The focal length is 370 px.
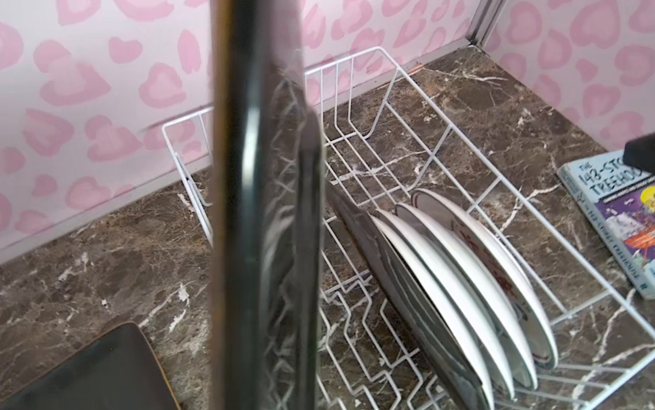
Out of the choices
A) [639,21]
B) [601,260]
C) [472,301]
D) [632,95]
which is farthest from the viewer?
[632,95]

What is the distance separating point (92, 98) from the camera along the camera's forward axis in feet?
1.346

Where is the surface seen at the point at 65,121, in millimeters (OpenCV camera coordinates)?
(-312, -93, 406)

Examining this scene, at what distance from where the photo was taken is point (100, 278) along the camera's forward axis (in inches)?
17.29

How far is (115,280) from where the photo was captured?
44.1 centimetres

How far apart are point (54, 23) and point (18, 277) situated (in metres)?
0.298

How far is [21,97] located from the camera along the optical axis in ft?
1.179

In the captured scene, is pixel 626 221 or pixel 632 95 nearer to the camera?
pixel 626 221

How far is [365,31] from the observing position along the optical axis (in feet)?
2.056

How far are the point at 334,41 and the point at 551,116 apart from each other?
39.7cm

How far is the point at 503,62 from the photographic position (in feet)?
2.707

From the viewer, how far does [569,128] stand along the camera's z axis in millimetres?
684

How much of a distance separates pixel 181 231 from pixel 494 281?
379 mm

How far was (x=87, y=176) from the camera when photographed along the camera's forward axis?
47.2 cm

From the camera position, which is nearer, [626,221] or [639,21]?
[626,221]

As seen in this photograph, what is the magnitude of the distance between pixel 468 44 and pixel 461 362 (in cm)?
70.8

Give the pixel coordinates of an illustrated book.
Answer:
(642, 229)

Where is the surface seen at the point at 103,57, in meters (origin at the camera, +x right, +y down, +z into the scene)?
(-0.252, -0.154, 0.390)
